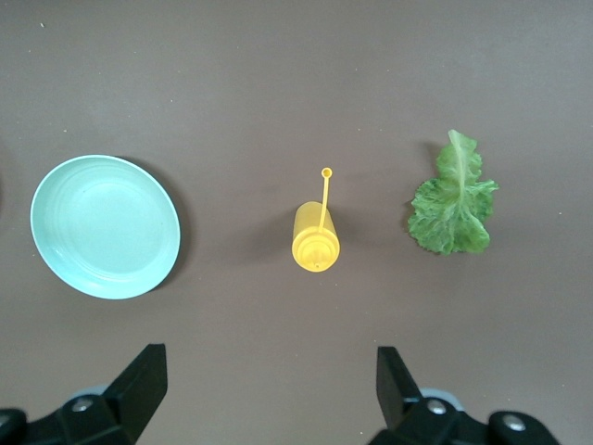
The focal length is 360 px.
> If the image's left-right axis were kept as is, which side of the yellow squeeze bottle at (316, 243) would the leaf be on: right or left?
right
> On a slide of this picture viewed from its printed side, which way from the yellow squeeze bottle at (316, 243) is the leaf, right or left?
right
> Where would you grab the mint-green plate at (106, 222), its left or right side, to pull it out toward the nearest side edge of the image?
left
